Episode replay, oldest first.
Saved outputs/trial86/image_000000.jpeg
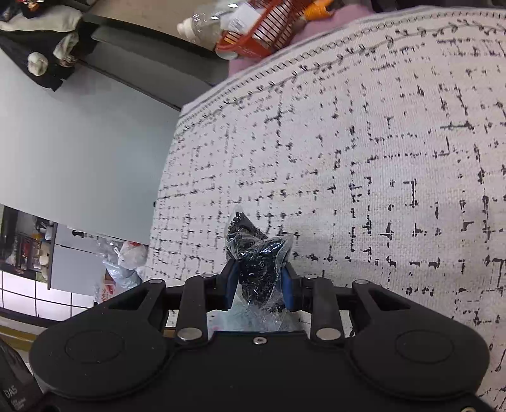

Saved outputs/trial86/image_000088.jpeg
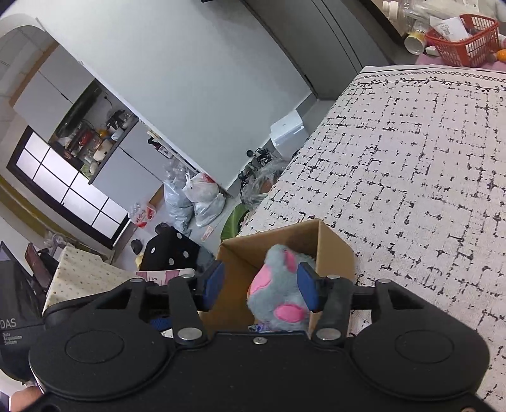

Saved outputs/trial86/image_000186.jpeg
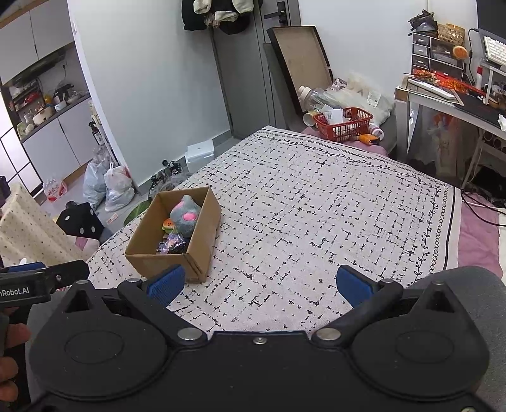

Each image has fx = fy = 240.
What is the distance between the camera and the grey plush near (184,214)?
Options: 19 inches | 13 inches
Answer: 19 inches
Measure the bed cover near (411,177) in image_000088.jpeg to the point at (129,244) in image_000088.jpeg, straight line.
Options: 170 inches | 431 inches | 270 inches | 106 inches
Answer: 106 inches
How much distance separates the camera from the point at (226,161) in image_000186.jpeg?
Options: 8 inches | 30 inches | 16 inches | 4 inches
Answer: 30 inches
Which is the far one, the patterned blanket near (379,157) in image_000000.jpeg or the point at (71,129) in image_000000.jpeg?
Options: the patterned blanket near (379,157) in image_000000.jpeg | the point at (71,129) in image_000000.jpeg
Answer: the point at (71,129) in image_000000.jpeg
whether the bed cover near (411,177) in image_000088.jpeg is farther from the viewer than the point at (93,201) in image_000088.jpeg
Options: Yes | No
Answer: No
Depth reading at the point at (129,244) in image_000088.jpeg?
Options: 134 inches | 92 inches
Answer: 92 inches
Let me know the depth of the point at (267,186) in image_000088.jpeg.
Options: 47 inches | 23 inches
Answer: 47 inches
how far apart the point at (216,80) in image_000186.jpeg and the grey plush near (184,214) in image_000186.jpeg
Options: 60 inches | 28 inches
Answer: 60 inches
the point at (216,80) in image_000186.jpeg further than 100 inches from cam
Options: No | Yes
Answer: No
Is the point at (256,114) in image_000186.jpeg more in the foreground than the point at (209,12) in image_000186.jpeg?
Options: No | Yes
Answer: No
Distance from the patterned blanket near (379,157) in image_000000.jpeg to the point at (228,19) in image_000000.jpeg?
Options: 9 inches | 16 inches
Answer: 16 inches
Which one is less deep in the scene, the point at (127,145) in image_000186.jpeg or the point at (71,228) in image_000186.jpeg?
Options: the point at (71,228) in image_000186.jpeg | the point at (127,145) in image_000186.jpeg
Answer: the point at (71,228) in image_000186.jpeg
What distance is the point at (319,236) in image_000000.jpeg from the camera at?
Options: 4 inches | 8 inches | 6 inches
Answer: 8 inches
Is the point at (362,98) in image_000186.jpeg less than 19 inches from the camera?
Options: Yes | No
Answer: No
